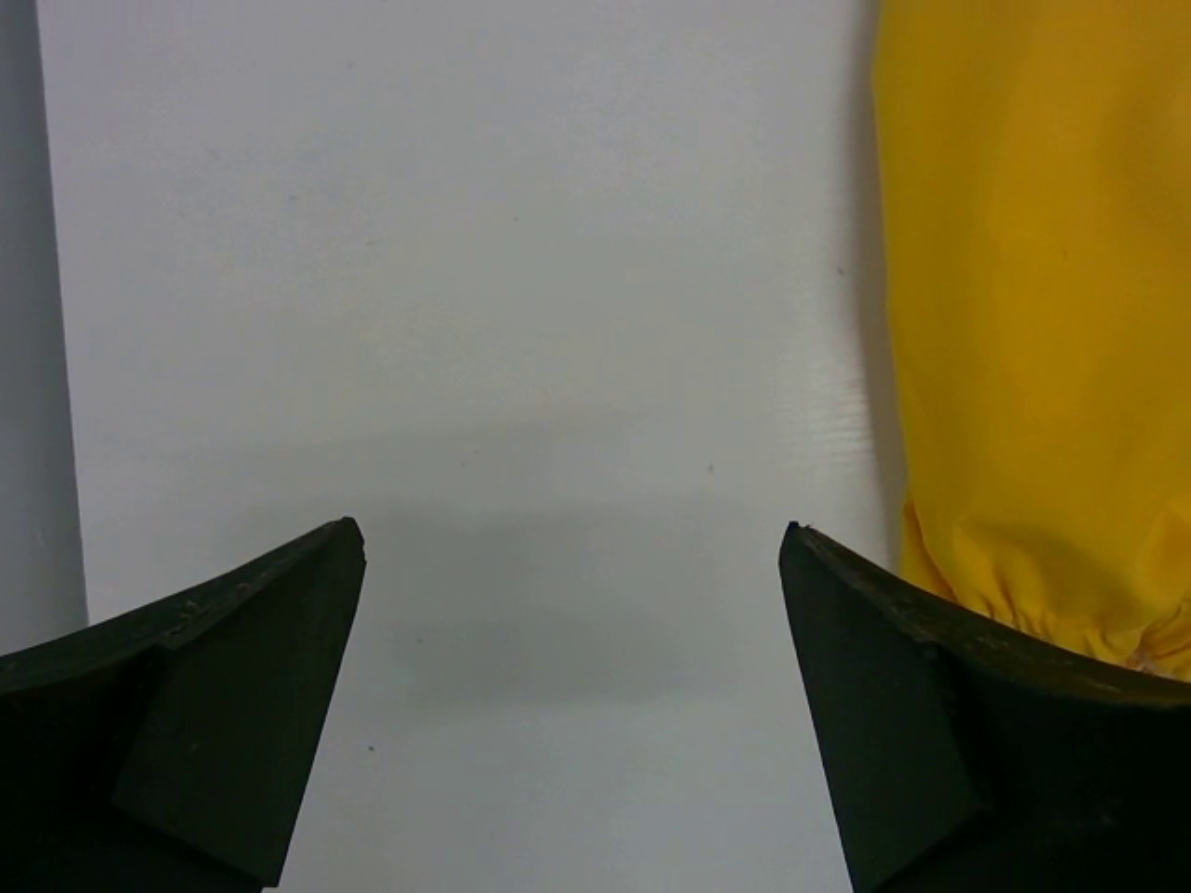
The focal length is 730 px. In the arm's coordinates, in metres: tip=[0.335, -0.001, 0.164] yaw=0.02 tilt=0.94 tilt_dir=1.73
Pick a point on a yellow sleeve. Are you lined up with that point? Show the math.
Yellow sleeve: at (1033, 279)
Spot straight below the gripper: (653, 512)
Offset right in the picture ≈ 0.126 m
Offset up in the picture ≈ 0.073 m
Picture right, in the arm's axes = (cos(yaw), sin(yaw)) = (cos(0.02), sin(0.02)) = (1.000, 0.020)
Picture up, in the arm's axes = (-sin(yaw), cos(yaw)) = (-0.020, 1.000)
Move = offset right × picture right + offset up × picture up = 0.126 × (1.000, 0.020) + 0.073 × (-0.020, 1.000) = (0.125, 0.076) m
Target = tip + move = (0.335, -0.001) + (0.125, 0.076) = (0.460, 0.075) m
Distance to move = √(0.125² + 0.076²) = 0.146 m
Lined up (within 0.02 m)? 0.146 ≥ 0.02, so no
